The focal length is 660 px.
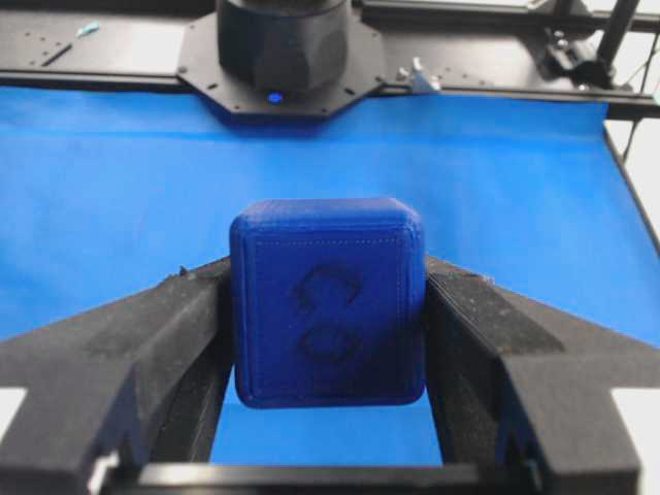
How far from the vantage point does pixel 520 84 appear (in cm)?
68.1

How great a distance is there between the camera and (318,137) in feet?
1.969

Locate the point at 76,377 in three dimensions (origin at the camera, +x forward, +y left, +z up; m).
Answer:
(0.091, 0.033, -0.019)

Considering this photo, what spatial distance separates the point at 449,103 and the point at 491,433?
529mm

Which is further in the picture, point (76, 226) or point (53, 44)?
point (53, 44)

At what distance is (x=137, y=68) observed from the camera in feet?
2.143

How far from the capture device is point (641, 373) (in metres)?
0.090

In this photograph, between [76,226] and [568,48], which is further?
[568,48]

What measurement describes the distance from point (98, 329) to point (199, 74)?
0.539m

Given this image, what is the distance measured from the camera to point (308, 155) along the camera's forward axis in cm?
58.5

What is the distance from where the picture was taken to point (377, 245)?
0.424 ft

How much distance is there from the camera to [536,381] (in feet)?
0.293

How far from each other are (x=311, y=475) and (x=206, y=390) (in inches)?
2.44

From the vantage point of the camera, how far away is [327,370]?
0.134m

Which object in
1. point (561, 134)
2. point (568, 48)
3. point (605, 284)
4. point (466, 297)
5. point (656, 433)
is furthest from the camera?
point (568, 48)

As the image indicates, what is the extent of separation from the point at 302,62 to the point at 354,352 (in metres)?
0.489

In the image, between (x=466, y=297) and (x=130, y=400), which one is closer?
(x=130, y=400)

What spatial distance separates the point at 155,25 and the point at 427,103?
0.310 metres

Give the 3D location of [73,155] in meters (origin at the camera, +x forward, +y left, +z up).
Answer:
(0.565, 0.211, 0.076)

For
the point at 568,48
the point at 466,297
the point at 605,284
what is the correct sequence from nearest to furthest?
the point at 466,297, the point at 605,284, the point at 568,48

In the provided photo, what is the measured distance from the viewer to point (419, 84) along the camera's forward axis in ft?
2.035

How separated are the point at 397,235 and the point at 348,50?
53.7 centimetres

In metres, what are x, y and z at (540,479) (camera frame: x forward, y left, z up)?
(0.083, -0.028, -0.030)
